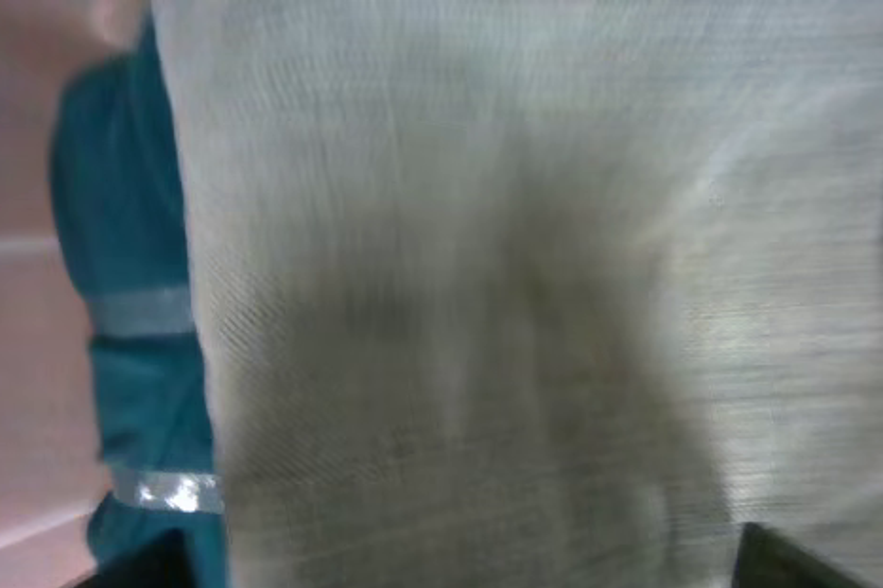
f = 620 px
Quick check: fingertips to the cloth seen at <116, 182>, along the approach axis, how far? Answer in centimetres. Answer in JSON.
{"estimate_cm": 9.0}

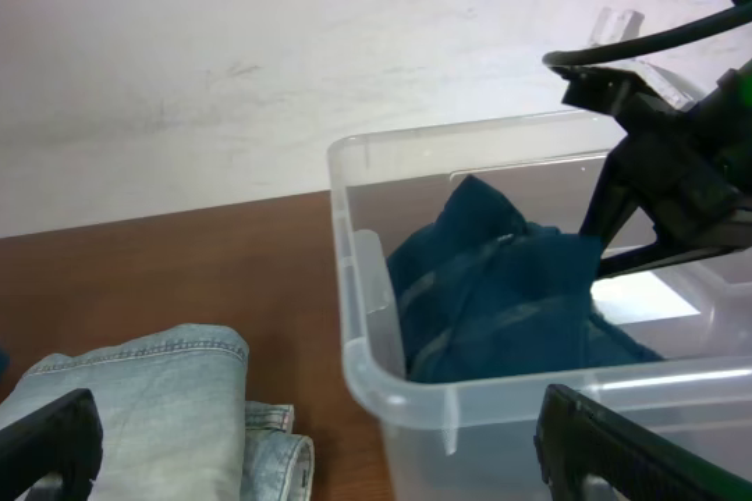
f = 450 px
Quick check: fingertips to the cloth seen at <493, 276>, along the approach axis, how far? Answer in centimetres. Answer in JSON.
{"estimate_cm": 16.8}

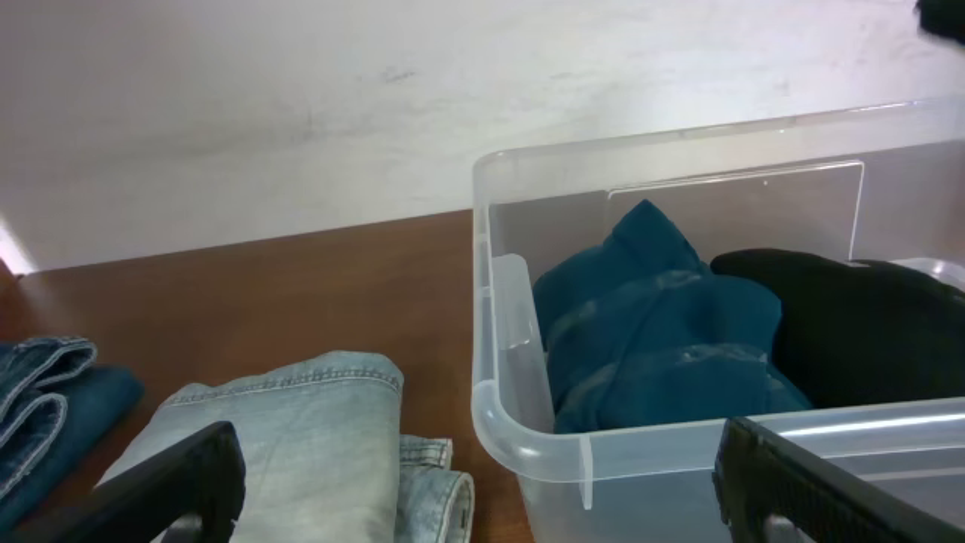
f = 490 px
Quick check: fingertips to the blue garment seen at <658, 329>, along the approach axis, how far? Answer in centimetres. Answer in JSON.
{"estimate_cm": 15.9}

